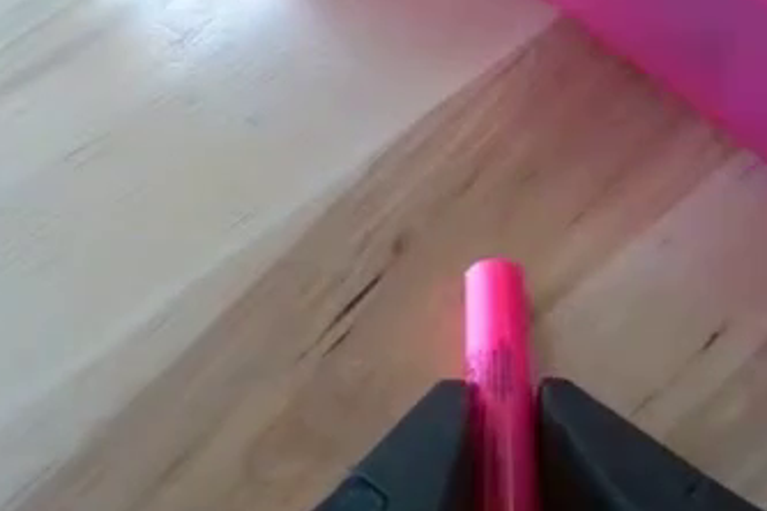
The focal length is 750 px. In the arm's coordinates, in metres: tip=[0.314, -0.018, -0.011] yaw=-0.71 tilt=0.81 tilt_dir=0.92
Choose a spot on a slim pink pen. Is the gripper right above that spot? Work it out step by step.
Slim pink pen: at (498, 445)
Spot straight below the gripper: (516, 420)
Error right in the picture ≈ -0.003 m
Error up in the picture ≈ -0.008 m
Picture right, in the arm's axes = (cos(yaw), sin(yaw)) = (cos(-0.71), sin(-0.71)) = (0.758, -0.652)
Picture up, in the arm's axes = (-sin(yaw), cos(yaw)) = (0.652, 0.758)
Move = error right · picture right + error up · picture up = -0.003 · (0.758, -0.652) + (-0.008) · (0.652, 0.758) = (-0.007, -0.004) m
Goal = tip + move = (0.314, -0.018) + (-0.007, -0.004) = (0.307, -0.022) m
Distance to move = √((-0.007)² + (-0.004)²) = 0.008 m
Lined up (within 0.02 m)? 0.008 < 0.02, so yes
